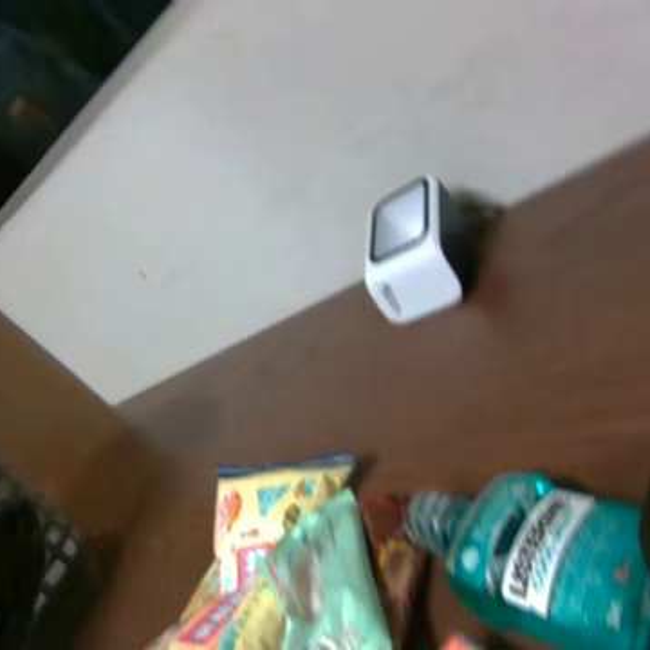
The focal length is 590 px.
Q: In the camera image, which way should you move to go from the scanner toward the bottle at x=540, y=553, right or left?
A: right
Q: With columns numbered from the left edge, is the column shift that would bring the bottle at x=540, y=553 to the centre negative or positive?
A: negative
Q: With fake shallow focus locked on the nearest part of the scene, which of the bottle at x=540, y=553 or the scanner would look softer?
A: the scanner
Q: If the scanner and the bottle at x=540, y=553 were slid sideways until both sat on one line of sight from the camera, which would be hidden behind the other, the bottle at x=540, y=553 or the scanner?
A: the scanner
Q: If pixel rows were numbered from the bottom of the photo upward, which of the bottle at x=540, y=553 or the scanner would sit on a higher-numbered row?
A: the scanner
